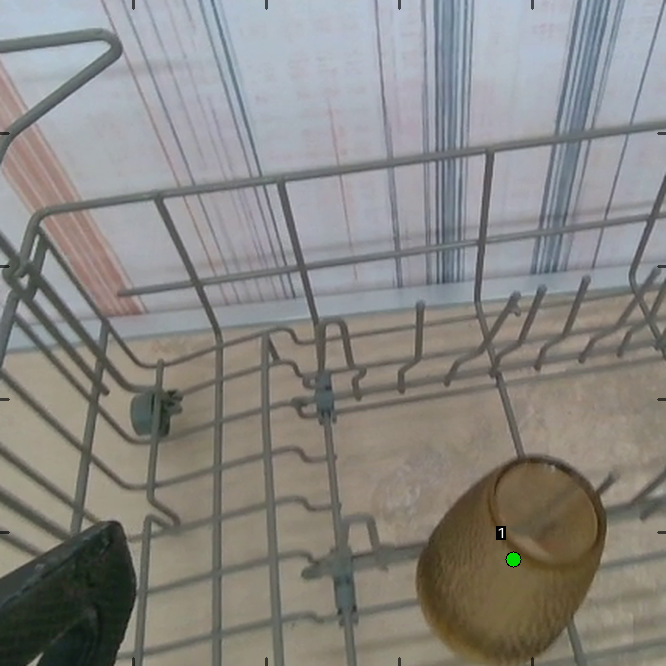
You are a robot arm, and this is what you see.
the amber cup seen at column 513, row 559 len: 10 centimetres
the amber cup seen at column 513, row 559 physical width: 7 centimetres
